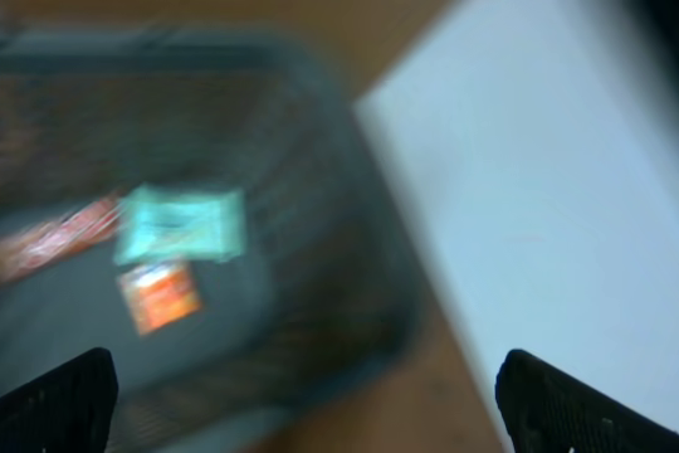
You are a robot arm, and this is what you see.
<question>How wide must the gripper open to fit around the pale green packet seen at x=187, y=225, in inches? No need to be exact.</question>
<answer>It measures about 3 in.</answer>
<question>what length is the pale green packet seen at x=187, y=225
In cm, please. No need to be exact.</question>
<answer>I'd guess 15 cm.</answer>
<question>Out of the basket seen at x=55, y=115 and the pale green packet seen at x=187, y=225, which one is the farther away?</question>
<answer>The pale green packet is more distant.</answer>
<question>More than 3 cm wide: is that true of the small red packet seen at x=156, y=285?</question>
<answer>Yep.</answer>
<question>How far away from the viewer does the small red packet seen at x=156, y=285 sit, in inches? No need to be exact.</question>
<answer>It's about 19 in away.</answer>
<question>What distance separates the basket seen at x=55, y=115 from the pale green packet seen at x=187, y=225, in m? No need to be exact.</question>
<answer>About 0.23 m.</answer>
